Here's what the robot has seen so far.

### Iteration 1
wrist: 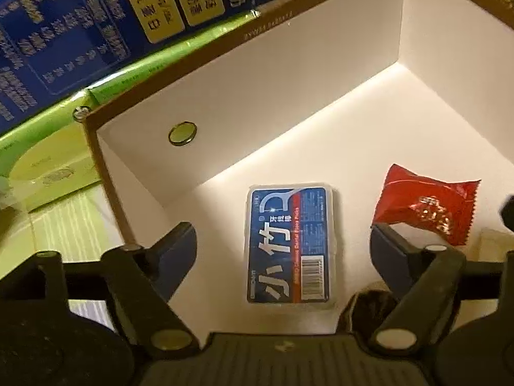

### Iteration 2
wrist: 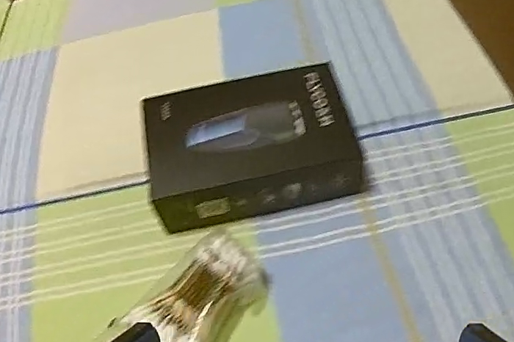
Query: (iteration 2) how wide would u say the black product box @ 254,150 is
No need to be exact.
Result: Approx. 12 cm.
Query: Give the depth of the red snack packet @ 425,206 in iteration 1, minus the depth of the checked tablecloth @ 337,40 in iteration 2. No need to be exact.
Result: -20 cm.
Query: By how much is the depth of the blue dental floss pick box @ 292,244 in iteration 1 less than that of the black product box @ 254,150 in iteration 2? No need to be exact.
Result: 9 cm.
